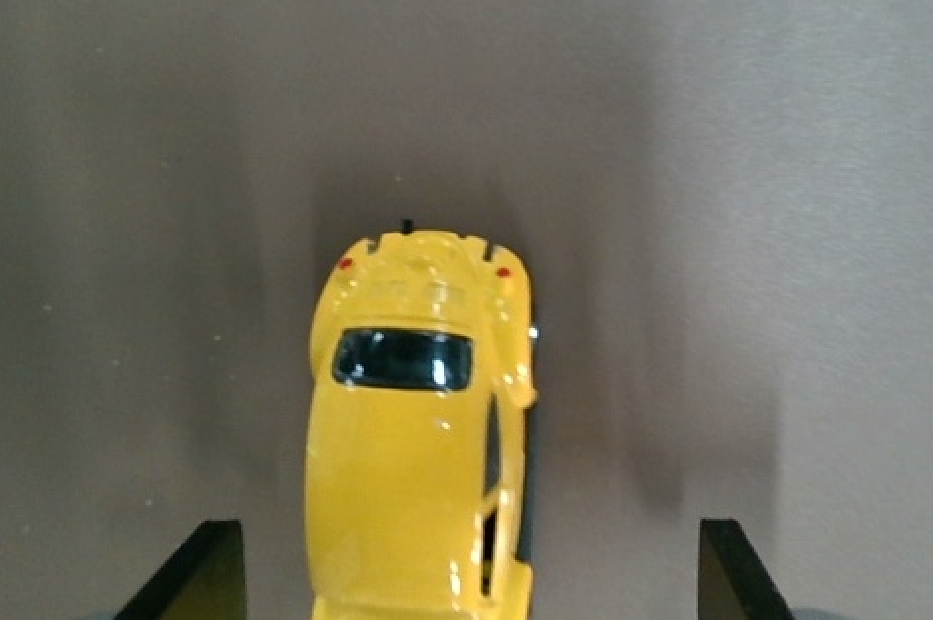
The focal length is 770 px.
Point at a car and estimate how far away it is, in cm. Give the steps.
Position in the image: (424, 332)
Edges: (307, 463), (526, 467)
Apparent size = sqrt((526 - 307)^2 + (467 - 463)^2) = 219 px
Actual size ≈ 4.4 cm
Distance = focal length * actual size / apparent size = 770 * 4.4 / 219 = 15.5 cm
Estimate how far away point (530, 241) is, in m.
0.17
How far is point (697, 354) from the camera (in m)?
0.17
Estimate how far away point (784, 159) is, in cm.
15.9
